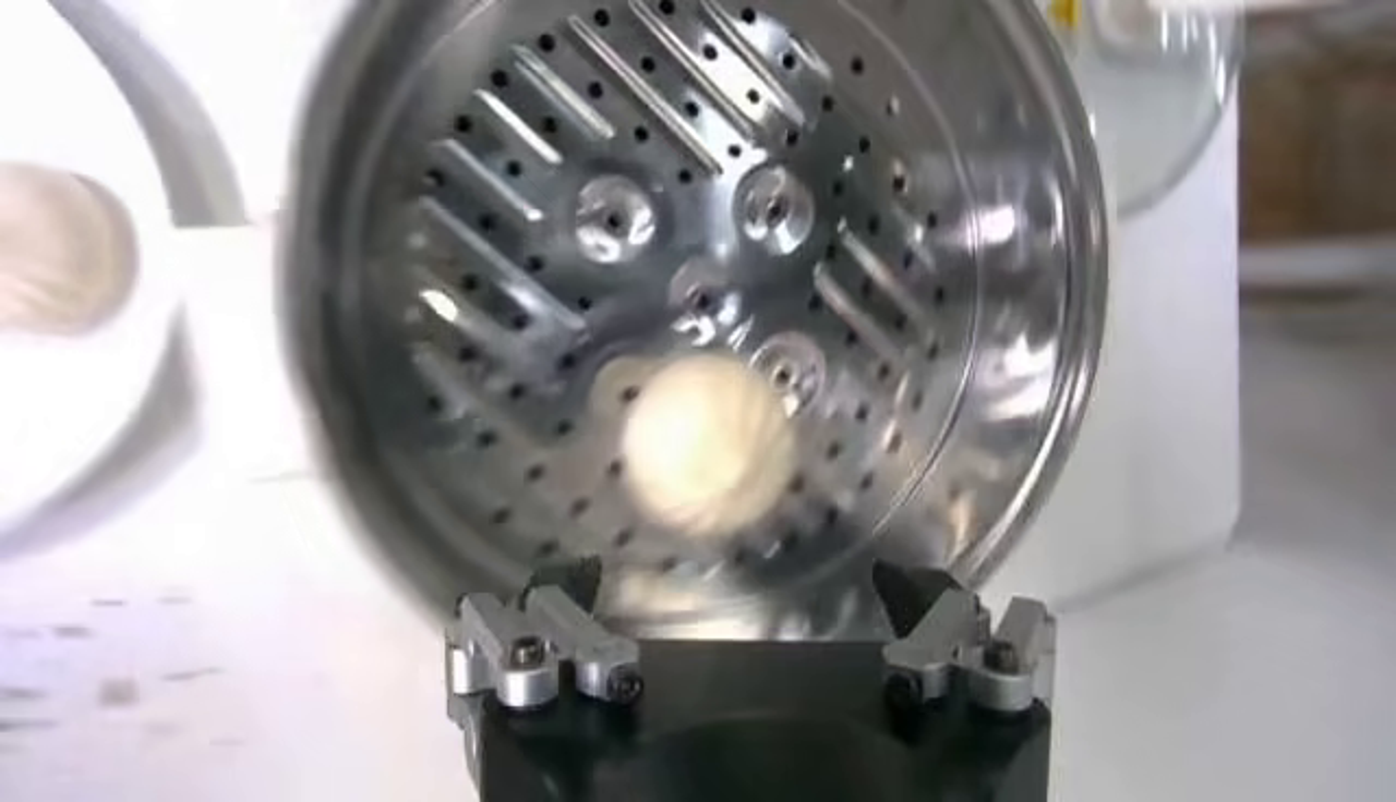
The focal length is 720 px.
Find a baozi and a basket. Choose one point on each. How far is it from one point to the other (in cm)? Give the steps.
Baozi: pixel (703, 443), depth ≈ 28.6 cm
Basket: pixel (960, 221), depth ≈ 34.3 cm
Gap across the image ≈ 16.2 cm
Depth gap = 34.3 - 28.6 = 5.7 cm
Straight-line distance = sqrt(gap across the image^2 + depth gap^2) = sqrt(16.2^2 + 5.7^2) = 17.2 cm
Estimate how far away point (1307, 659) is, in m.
0.47
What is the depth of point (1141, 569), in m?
0.62
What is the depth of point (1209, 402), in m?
0.63
